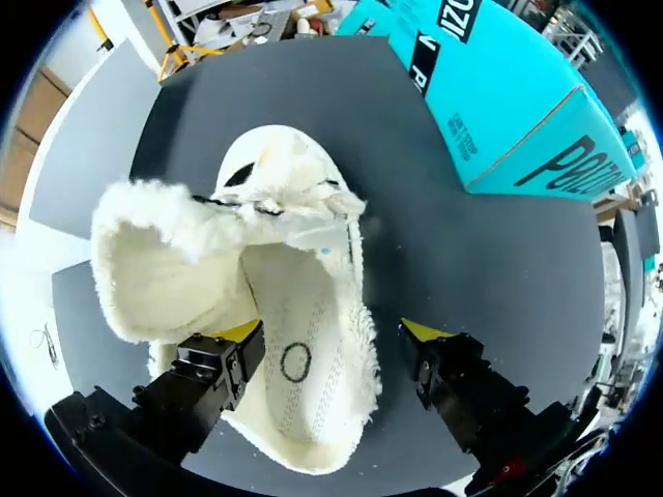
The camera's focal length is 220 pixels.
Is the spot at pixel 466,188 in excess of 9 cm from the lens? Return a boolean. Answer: True
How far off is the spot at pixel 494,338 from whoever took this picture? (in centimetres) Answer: 15 cm.
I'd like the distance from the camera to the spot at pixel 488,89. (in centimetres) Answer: 10 cm.
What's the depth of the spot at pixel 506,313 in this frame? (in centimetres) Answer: 16 cm.
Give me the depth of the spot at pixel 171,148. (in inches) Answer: 7 in.
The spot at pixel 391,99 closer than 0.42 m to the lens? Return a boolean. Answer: True
